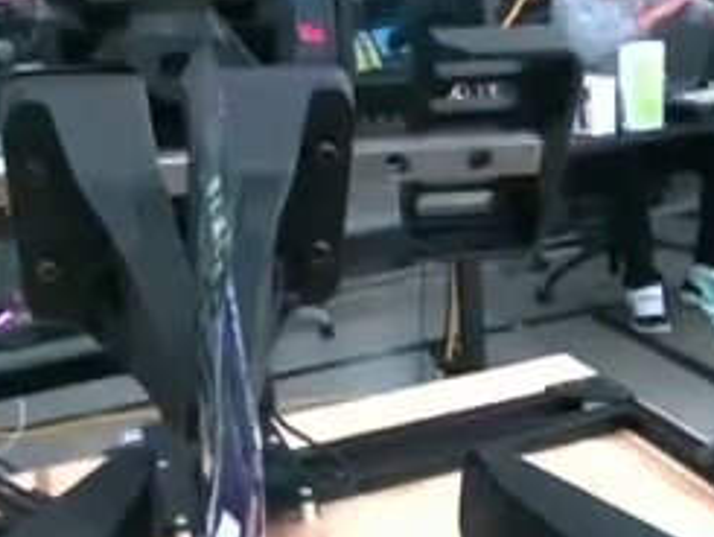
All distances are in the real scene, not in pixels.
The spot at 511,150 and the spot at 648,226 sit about 3636 millimetres from each other.
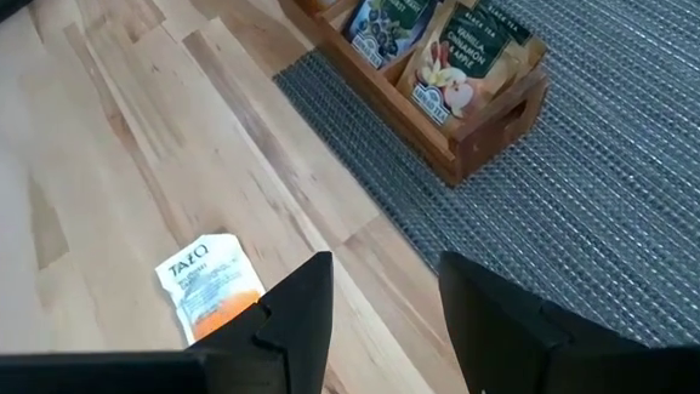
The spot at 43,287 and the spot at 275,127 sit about 236 millimetres from each other.
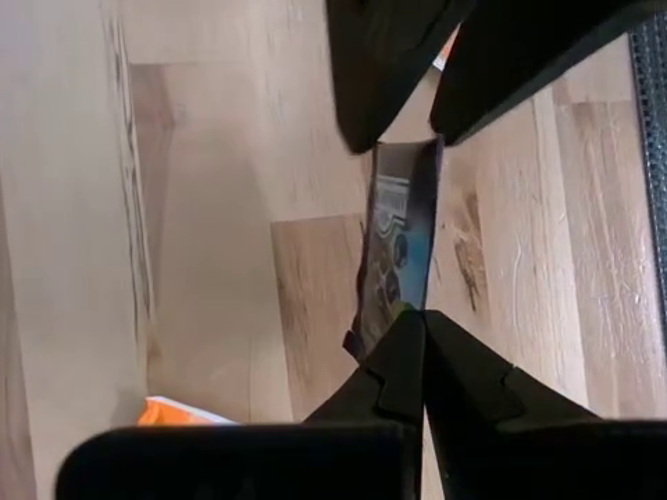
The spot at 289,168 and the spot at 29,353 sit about 110 millimetres from each other.
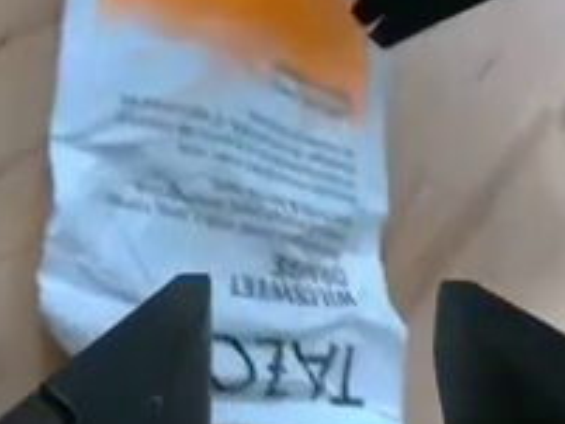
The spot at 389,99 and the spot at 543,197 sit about 54 millimetres from each other.
